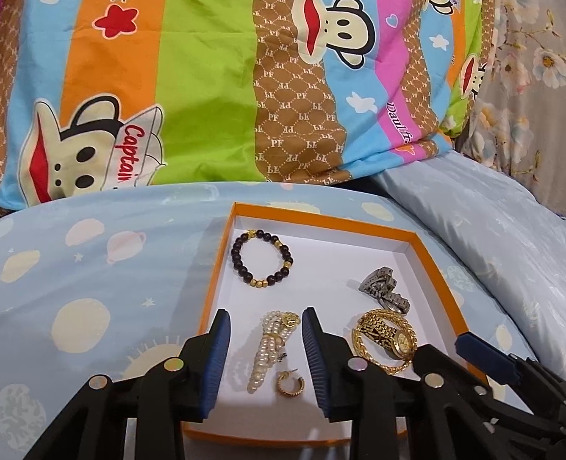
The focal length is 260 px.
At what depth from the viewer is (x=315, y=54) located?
400 mm

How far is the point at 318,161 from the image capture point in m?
0.387

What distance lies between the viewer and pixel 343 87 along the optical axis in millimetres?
423

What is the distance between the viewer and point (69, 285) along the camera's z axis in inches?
6.20

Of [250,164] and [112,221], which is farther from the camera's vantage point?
[250,164]

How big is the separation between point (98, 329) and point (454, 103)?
1067mm

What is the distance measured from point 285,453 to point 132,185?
31.5 centimetres

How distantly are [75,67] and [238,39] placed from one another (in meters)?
0.241

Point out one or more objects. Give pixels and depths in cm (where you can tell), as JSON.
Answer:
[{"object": "gold watch", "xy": [389, 336], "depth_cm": 17.6}, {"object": "pearl bracelet", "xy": [267, 353]}, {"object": "orange box", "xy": [324, 221], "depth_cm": 26.6}, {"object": "black bead bracelet", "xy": [262, 262]}, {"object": "silver watch", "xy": [384, 290], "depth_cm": 21.4}, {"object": "light blue cushion", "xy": [74, 293], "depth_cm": 15.4}]

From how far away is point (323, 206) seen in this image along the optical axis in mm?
336

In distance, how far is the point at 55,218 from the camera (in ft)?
0.699

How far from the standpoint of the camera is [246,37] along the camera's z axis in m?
0.321

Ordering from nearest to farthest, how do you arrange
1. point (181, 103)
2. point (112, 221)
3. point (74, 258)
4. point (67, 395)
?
1. point (67, 395)
2. point (74, 258)
3. point (112, 221)
4. point (181, 103)

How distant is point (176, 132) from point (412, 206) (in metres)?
0.361

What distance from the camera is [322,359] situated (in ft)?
0.270

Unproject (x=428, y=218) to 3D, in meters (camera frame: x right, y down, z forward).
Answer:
(0.217, -0.020, 0.346)

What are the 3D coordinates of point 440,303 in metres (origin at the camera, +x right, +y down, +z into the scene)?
(0.152, 0.067, 0.208)

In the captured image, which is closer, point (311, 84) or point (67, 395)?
point (67, 395)
